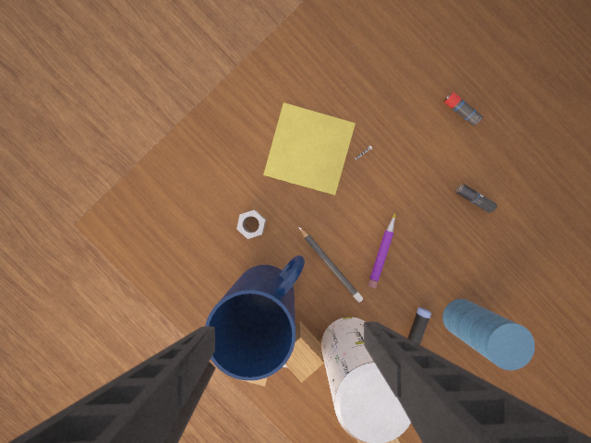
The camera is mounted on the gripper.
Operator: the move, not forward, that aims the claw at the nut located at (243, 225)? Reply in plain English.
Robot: Adjust 57 mm left and 49 mm up.
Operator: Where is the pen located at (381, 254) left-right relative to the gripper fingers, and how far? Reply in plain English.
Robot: That's 119 mm right.
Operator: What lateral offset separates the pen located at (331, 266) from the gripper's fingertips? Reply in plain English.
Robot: 56 mm right, roughly.
